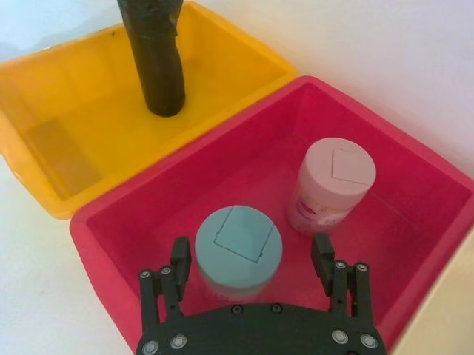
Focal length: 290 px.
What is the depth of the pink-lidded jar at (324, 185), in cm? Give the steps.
Real size ≈ 4.7 cm
Edge pixels: (298, 177), (362, 198)
Apparent size = √((362 - 298)² + (198 - 177)²) = 67 px
Depth = focal length · real size / apparent size = 290 · 4.7 / 67 = 20.3 cm
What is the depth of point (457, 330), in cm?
22.4
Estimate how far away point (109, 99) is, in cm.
35.0
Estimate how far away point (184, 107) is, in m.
0.352
